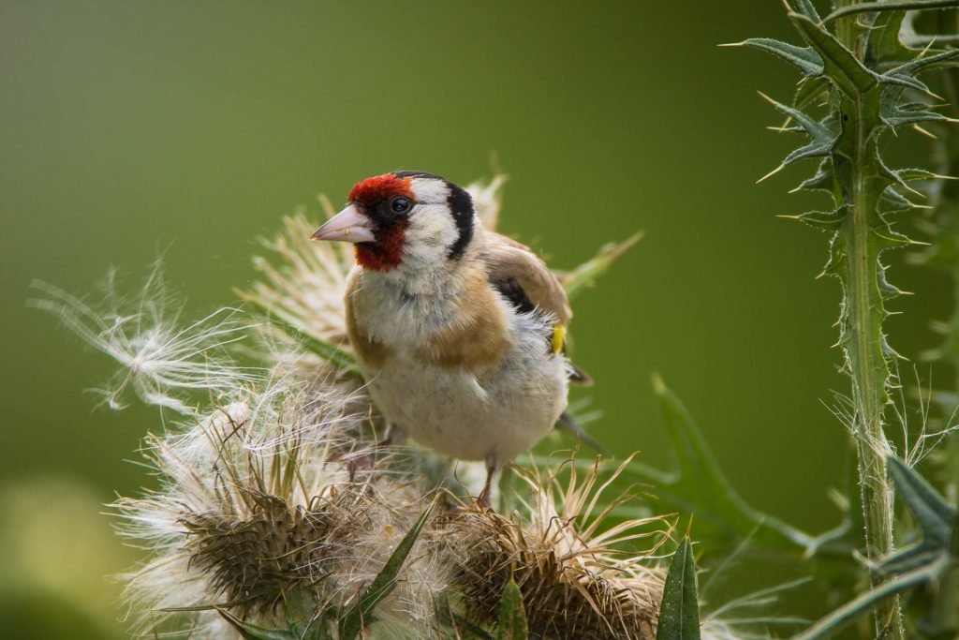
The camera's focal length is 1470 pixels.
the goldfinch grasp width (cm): 4.1
